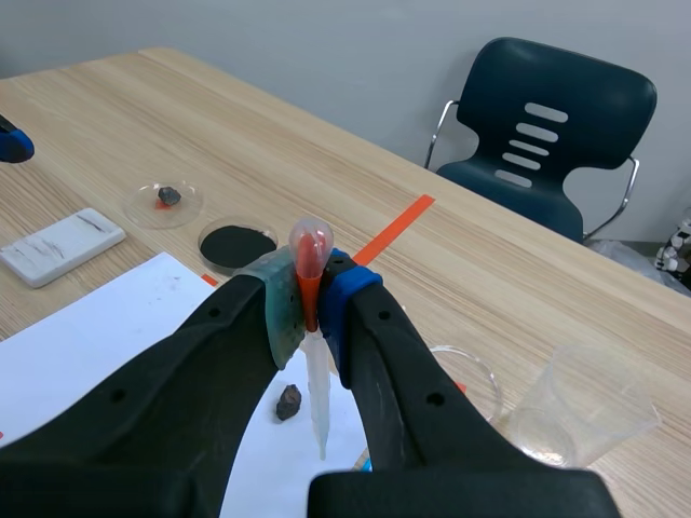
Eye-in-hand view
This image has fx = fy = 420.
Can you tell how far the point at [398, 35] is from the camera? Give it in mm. about 1121mm
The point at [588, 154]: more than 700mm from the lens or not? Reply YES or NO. YES
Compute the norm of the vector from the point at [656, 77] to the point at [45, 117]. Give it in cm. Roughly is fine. about 142cm
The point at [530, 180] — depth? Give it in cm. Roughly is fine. about 124cm
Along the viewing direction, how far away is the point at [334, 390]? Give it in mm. about 384mm
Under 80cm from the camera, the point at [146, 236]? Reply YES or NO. YES
